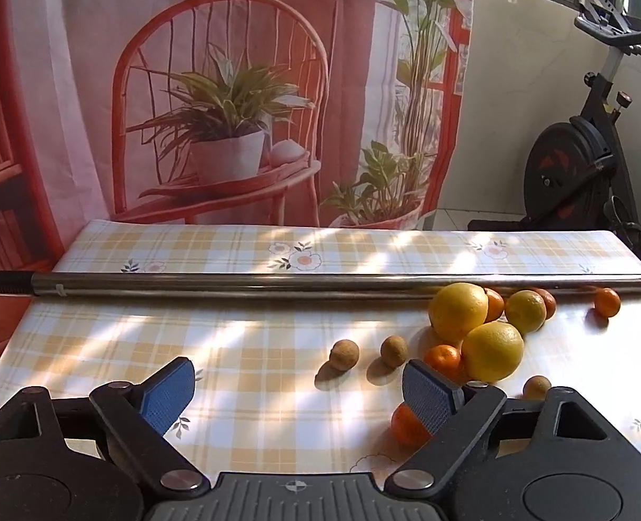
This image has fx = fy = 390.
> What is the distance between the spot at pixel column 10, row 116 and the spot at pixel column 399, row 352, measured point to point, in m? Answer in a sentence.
The distance separating the spot at pixel column 10, row 116 and the spot at pixel column 399, row 352 is roughly 0.557 meters.
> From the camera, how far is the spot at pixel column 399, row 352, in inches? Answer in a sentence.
The depth of the spot at pixel column 399, row 352 is 13.2 inches.
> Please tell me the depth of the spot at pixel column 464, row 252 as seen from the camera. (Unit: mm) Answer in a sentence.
From where the picture was taken, the spot at pixel column 464, row 252 is about 509 millimeters away.
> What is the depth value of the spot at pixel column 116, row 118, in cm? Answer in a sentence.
The distance between the lens and the spot at pixel column 116, row 118 is 49.7 centimeters.
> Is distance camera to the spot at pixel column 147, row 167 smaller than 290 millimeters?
no
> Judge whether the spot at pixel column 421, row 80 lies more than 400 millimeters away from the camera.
yes
